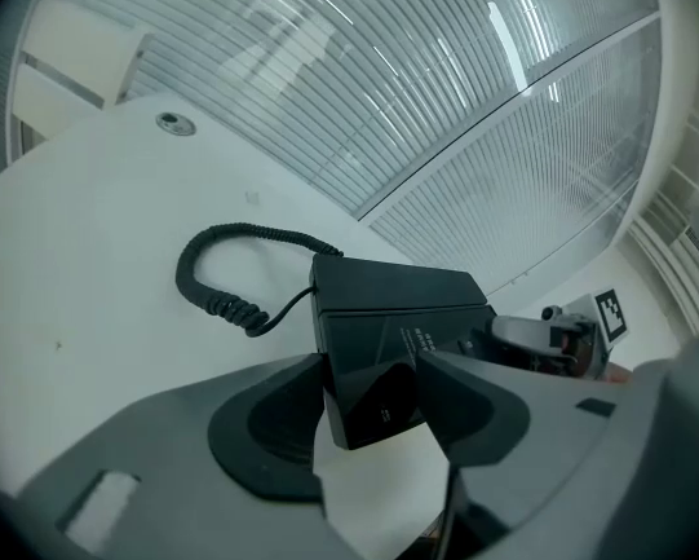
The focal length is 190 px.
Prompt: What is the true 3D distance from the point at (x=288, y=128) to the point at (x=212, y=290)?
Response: The point at (x=288, y=128) and the point at (x=212, y=290) sit about 367mm from each other.

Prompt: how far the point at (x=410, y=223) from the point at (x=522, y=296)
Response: A string stretched from the point at (x=410, y=223) to the point at (x=522, y=296) would measure 1557mm.

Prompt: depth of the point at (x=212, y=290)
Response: In this image, the depth of the point at (x=212, y=290) is roughly 142mm.

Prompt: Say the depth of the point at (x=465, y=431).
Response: From the viewpoint of this photo, the point at (x=465, y=431) is 54mm away.

